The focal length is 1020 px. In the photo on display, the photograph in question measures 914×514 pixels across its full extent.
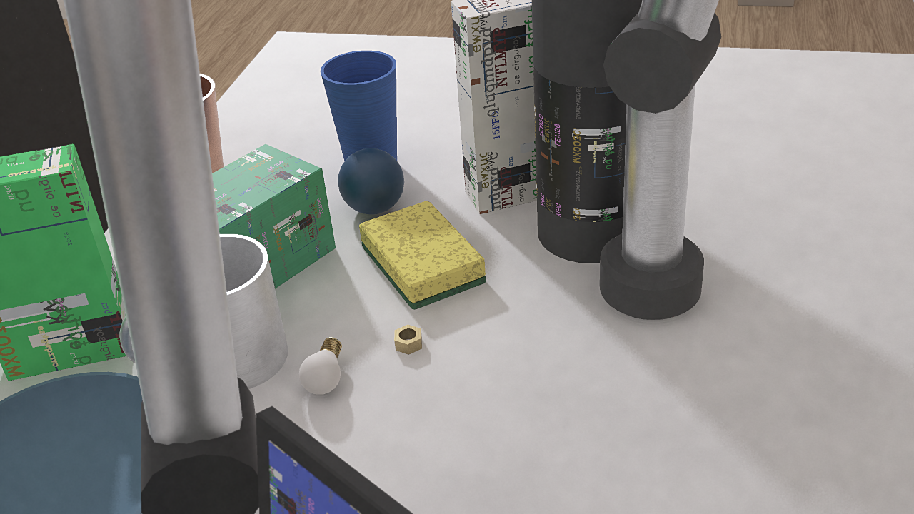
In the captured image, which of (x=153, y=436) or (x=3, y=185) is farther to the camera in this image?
(x=3, y=185)

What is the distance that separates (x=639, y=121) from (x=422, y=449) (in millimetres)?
258

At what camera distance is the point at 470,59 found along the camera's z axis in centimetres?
79.1

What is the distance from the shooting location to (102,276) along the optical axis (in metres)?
0.715

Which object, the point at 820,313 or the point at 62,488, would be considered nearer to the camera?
the point at 62,488

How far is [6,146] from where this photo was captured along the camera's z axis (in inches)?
47.42

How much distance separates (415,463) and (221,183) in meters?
0.284

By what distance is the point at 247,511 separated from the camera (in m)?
0.477

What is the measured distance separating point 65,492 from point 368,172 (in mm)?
346

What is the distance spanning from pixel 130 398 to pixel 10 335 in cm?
10.7

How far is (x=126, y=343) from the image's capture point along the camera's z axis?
27.21 inches

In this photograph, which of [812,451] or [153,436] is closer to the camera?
[153,436]

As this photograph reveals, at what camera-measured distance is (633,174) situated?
703 millimetres

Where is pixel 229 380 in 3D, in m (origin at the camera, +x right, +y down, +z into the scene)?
(-0.101, 0.055, 0.455)

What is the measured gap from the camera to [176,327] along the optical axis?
1.375 ft

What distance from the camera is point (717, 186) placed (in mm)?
887

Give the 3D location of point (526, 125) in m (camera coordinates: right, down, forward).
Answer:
(0.057, -0.108, 0.841)
